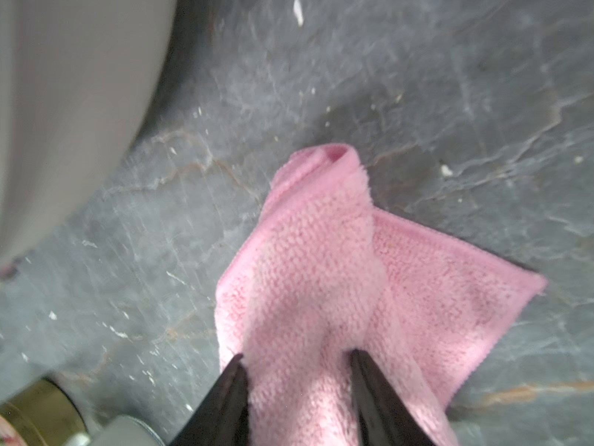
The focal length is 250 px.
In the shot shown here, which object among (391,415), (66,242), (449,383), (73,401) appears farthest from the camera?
(73,401)

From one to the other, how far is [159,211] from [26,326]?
264mm

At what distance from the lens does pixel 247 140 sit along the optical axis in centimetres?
12.2

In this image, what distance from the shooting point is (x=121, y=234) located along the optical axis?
0.575 feet

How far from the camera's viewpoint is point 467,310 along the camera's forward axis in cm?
9.9

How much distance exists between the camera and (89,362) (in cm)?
24.2

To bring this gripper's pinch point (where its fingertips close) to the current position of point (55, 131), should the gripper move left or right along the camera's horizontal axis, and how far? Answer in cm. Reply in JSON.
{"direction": "left", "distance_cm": 5.6}

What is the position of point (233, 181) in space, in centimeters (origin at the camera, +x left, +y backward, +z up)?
(3.3, -13.0, 2.0)

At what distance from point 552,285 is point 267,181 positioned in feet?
0.397

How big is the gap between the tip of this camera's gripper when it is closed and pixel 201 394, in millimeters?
139

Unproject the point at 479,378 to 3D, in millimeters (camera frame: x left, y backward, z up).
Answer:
(-81, -109, -65)

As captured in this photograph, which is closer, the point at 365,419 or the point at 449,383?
the point at 365,419

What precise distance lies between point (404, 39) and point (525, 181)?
0.064 m

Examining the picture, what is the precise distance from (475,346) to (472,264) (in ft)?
0.108

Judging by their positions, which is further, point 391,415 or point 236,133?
point 236,133

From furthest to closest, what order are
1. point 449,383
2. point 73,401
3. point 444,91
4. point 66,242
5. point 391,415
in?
point 73,401 > point 66,242 > point 449,383 > point 444,91 > point 391,415

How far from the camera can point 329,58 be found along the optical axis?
0.325 ft

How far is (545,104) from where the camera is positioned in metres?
0.079

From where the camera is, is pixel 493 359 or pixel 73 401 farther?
pixel 73 401

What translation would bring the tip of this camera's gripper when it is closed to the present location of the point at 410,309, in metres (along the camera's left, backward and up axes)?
(-0.046, -0.010, 0.016)

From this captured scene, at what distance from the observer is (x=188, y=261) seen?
158 millimetres

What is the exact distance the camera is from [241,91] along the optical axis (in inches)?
4.58

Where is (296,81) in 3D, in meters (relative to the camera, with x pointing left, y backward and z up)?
(0.000, -0.106, 0.056)

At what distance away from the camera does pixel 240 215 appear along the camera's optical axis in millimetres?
134

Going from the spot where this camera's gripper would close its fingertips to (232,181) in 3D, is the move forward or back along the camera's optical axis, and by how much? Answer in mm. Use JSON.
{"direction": "forward", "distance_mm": 36}

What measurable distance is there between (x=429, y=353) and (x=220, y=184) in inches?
4.89

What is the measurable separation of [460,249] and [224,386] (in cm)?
9.7
